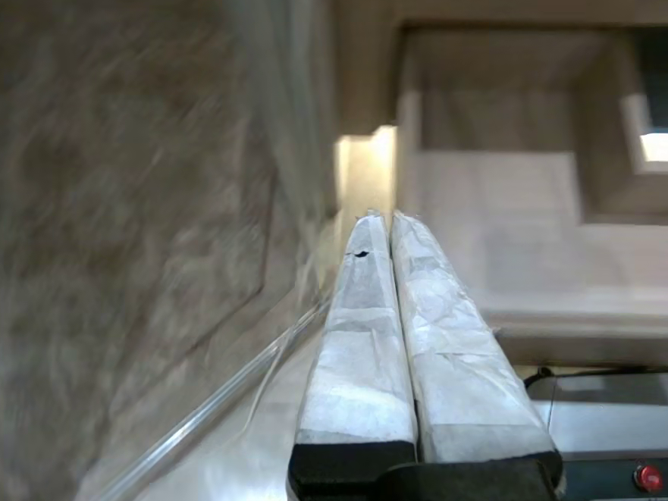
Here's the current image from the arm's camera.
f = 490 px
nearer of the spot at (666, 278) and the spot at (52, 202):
The spot at (666, 278)
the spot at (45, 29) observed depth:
103.2 cm
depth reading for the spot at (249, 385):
74.9 cm
